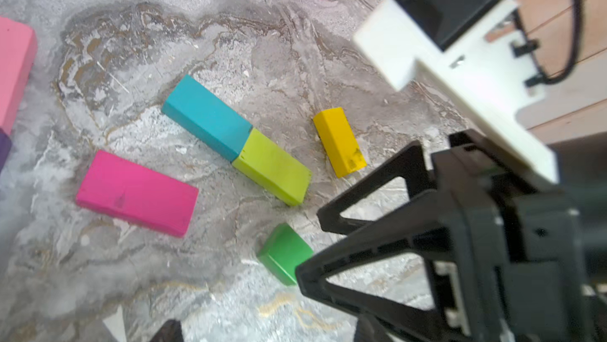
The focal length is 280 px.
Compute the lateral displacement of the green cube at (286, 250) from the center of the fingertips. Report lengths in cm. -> right by 1.2 centimetres
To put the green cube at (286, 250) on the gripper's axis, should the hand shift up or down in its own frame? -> down
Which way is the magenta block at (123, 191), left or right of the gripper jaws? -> left
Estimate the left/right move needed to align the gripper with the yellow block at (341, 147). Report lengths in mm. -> right by 66 millimetres
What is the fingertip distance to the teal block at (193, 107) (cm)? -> 14.2 centimetres
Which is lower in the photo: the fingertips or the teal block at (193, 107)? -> the fingertips
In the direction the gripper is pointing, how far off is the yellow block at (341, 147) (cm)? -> 17.5 centimetres
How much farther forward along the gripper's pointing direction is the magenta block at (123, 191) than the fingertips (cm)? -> 7.1 centimetres
